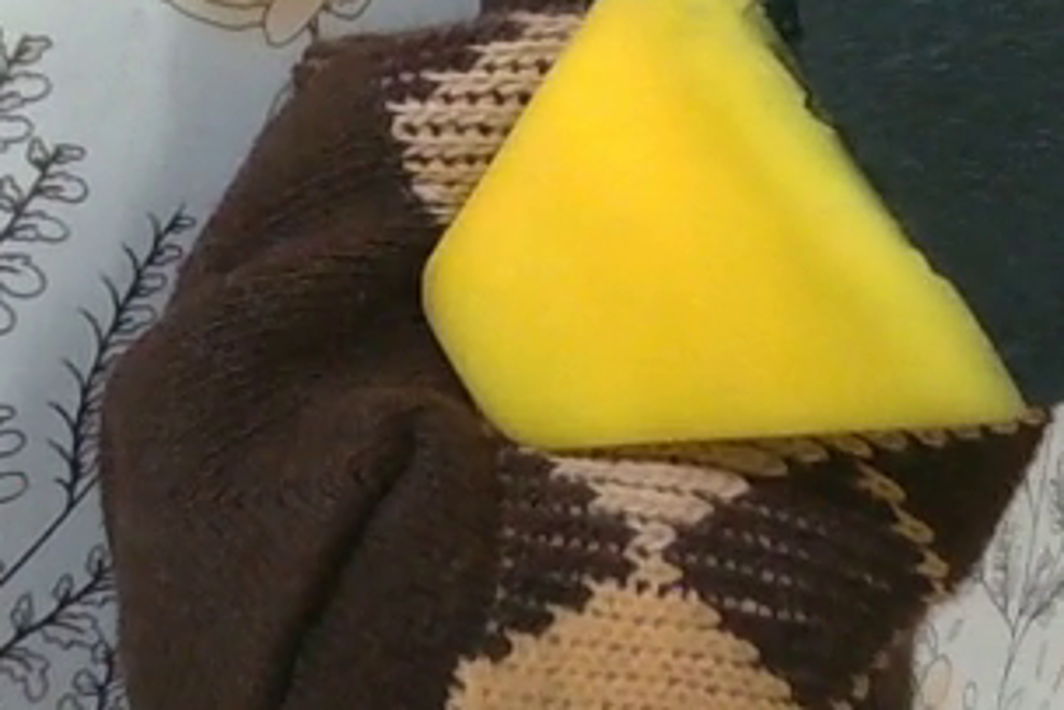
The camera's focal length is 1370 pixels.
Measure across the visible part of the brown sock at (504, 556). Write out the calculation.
Physical span ≈ 6.0 cm
Opposite edges: (107, 471), (907, 643)
Span in the image = √((907 - 107)² + (643 - 471)²) = 818 px
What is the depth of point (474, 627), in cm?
8.8
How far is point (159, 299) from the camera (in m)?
0.117
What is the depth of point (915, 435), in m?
0.097
